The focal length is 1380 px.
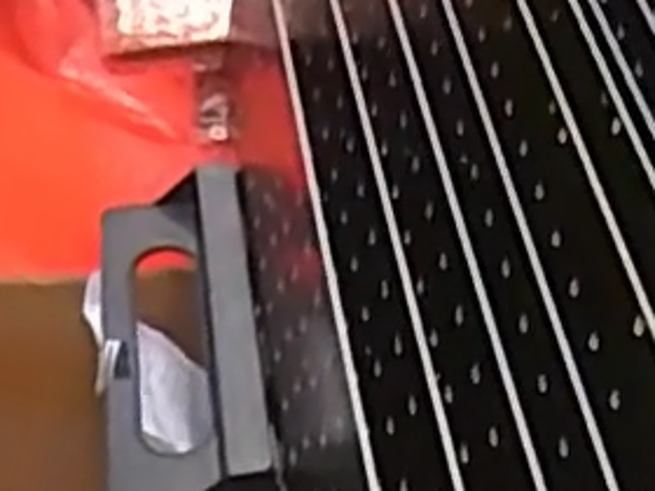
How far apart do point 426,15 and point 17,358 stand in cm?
38.3

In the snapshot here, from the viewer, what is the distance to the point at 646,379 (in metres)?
0.33

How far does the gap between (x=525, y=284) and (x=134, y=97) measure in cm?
66.1

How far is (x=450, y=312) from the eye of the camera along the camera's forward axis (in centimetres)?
34.4

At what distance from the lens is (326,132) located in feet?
1.36

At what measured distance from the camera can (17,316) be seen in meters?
0.72

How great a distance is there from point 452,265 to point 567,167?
5.5cm

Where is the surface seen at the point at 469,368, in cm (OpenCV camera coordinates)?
(3.4, 3.0, 33.3)

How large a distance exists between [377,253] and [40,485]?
0.45 metres

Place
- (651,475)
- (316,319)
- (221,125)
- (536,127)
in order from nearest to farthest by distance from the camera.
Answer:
(651,475) → (316,319) → (536,127) → (221,125)

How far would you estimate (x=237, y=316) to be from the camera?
0.46 m

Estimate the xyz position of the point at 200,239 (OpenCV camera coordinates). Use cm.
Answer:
(-4.4, -0.2, 47.8)

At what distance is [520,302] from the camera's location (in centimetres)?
35.0

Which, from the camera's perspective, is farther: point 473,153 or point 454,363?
point 473,153

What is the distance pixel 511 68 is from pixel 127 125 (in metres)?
0.60

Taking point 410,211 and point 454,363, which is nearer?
point 454,363

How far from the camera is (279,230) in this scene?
41.9 cm

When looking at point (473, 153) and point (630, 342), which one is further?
point (473, 153)

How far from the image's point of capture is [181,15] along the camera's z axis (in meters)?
0.53

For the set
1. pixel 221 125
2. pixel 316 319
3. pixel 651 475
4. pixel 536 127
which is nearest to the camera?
pixel 651 475

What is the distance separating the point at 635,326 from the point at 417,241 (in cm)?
6.6

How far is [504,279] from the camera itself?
0.36m

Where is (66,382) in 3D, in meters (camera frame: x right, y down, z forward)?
(-0.136, 0.071, 0.734)
